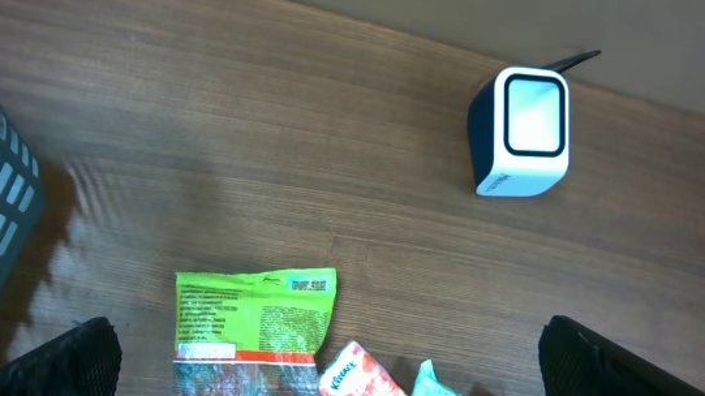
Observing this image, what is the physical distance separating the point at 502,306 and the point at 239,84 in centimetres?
37.1

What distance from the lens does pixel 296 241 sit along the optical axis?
420 mm

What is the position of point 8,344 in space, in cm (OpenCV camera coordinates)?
(-28.5, 12.1, 33.4)

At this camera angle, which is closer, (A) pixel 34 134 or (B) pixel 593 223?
(A) pixel 34 134

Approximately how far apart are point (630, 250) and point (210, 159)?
491 mm

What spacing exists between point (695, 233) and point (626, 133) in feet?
0.486

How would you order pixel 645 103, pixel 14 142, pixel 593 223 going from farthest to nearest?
pixel 645 103
pixel 593 223
pixel 14 142

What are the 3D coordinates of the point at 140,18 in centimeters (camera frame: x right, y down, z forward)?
(-24.0, -20.3, 46.0)

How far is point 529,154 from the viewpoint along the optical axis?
44.1 cm

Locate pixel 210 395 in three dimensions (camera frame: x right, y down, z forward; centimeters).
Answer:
(-11.5, 16.0, 33.8)

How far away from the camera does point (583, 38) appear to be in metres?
0.513

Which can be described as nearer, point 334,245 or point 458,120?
point 334,245

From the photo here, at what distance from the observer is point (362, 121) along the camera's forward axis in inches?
19.04

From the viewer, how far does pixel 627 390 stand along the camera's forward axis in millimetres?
70

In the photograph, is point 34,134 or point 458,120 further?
point 458,120

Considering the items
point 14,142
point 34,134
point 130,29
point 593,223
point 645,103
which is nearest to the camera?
point 14,142

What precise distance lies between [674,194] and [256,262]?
532 mm

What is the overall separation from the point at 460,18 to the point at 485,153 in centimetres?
17.6

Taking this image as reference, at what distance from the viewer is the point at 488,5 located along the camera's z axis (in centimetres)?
48.8

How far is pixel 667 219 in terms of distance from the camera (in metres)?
0.542

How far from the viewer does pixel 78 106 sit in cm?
41.2

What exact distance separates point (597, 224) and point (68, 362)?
55.5 cm

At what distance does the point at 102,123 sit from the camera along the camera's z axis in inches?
16.24
